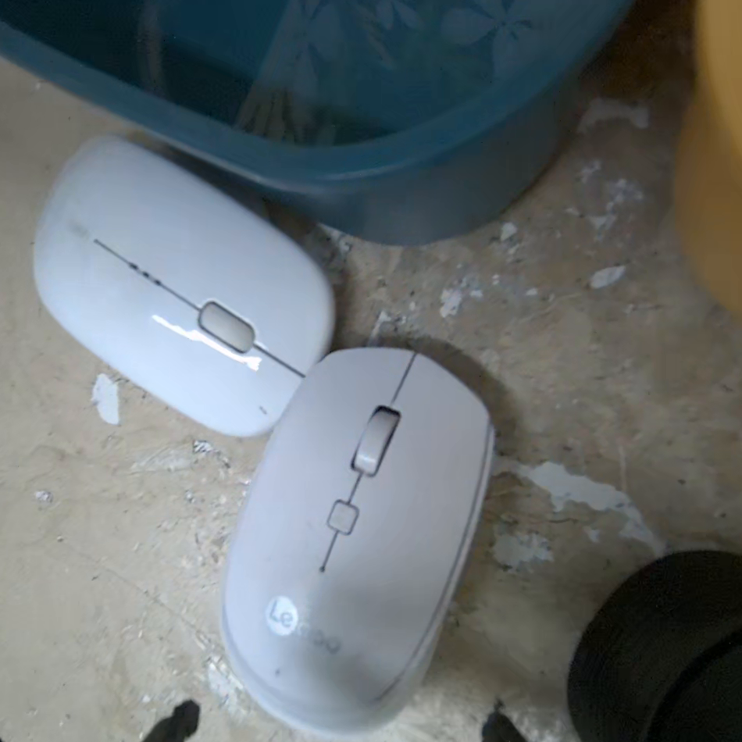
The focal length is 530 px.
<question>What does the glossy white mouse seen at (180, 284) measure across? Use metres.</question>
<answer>0.056m, roughly.</answer>
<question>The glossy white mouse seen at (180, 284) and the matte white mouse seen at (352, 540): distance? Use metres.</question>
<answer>I'd say 0.079m.</answer>
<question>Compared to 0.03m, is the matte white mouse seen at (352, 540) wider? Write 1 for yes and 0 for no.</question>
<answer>1</answer>
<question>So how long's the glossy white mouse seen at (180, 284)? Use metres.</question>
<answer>I'd guess 0.095m.</answer>
